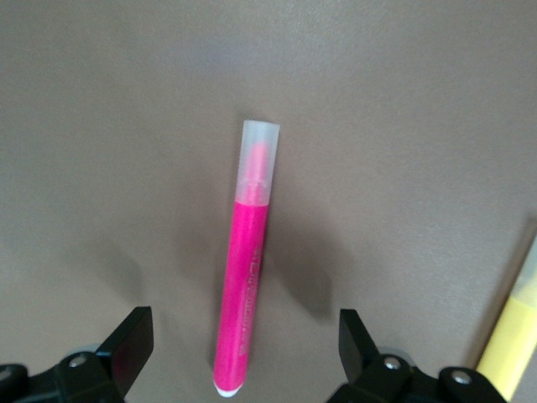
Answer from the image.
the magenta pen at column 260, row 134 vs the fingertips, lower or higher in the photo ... Higher.
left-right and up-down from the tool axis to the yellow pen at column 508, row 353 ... Right 4.6 in, down 0.2 in.
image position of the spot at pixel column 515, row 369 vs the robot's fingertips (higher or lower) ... Lower.
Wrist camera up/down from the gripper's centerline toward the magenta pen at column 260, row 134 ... Up.
